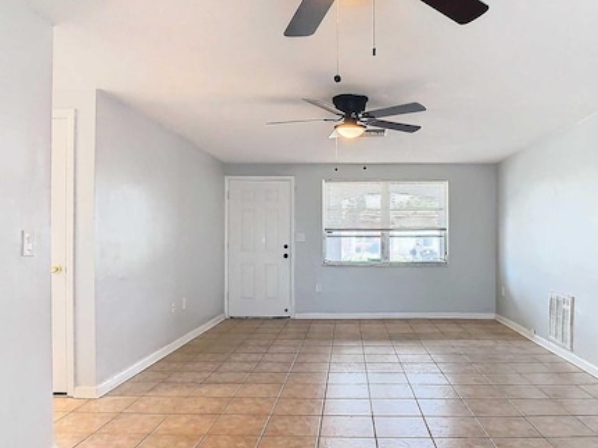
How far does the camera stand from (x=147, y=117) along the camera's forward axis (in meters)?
4.36

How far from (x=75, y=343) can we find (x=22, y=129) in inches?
68.4

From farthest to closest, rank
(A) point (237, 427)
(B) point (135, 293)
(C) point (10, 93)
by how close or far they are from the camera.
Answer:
1. (B) point (135, 293)
2. (A) point (237, 427)
3. (C) point (10, 93)

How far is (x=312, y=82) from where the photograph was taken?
331 centimetres

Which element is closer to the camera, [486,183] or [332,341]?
[332,341]

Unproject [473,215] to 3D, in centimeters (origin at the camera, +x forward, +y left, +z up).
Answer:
(660, -252, 12)

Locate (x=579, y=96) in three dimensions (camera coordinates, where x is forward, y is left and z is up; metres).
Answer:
(3.40, -2.10, 0.96)

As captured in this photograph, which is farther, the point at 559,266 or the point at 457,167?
the point at 457,167

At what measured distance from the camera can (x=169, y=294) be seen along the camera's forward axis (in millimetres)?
4877

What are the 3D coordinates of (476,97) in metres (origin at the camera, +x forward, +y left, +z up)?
(3.55, -1.37, 0.96)

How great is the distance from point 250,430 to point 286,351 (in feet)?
6.63

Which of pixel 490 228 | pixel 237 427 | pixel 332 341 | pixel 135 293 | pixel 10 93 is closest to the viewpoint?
pixel 10 93

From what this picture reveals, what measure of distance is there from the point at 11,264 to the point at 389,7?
2.12 m

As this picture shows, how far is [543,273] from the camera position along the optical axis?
486 centimetres

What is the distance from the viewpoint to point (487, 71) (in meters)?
3.00

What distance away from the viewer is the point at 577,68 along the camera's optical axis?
2868mm

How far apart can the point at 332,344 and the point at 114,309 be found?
2.30 metres

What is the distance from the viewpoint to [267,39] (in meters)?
2.64

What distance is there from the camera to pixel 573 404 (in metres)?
3.05

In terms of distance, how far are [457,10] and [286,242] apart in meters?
5.26

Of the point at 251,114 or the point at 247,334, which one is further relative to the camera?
the point at 247,334

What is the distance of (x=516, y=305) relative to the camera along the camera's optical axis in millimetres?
5662

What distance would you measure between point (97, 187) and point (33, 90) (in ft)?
3.93
